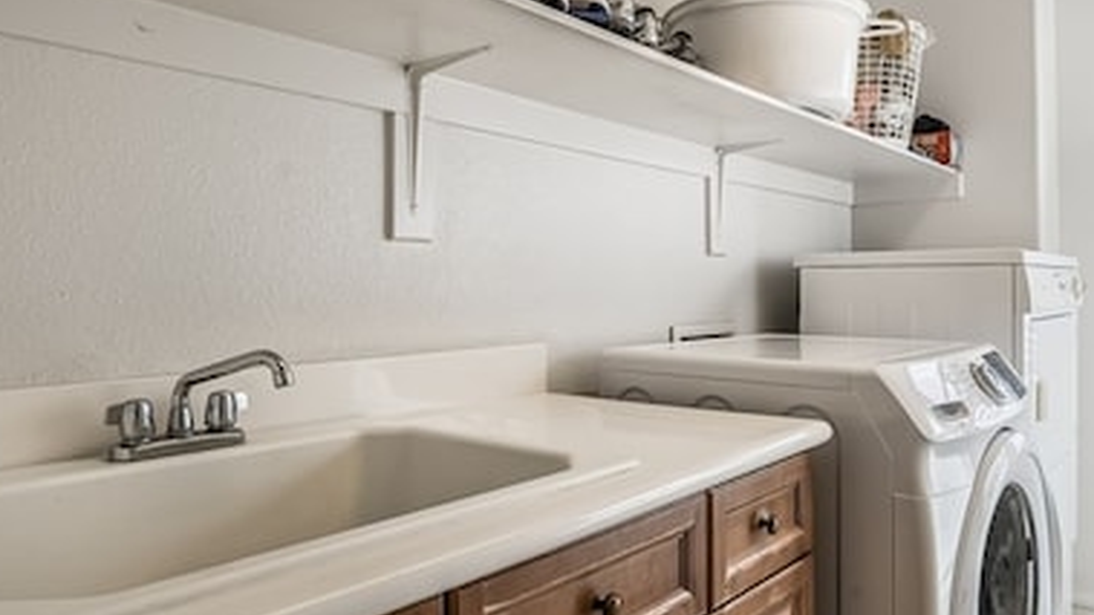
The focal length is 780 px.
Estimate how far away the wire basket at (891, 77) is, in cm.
216.8
